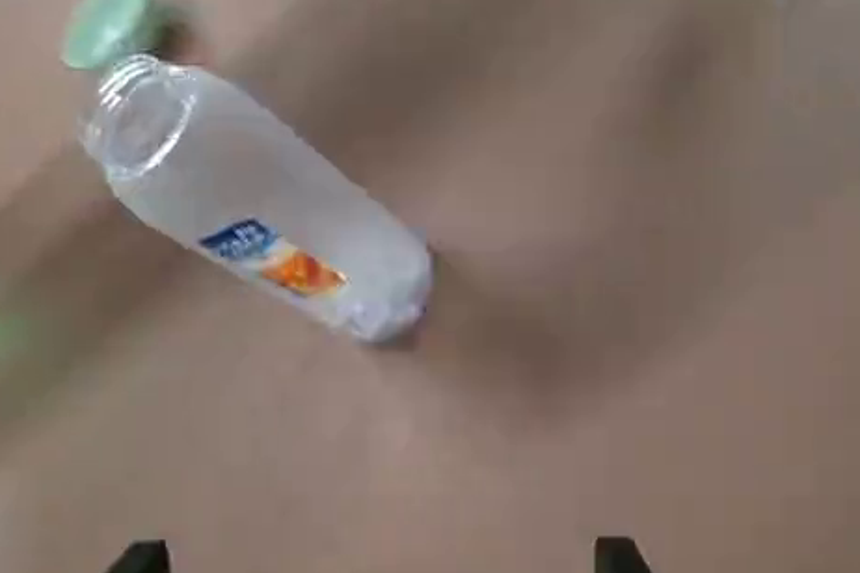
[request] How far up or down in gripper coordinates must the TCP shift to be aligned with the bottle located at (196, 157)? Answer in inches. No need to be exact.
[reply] 4 up
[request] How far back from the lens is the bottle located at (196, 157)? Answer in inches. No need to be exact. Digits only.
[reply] 14
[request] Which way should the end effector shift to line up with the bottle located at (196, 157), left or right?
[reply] left
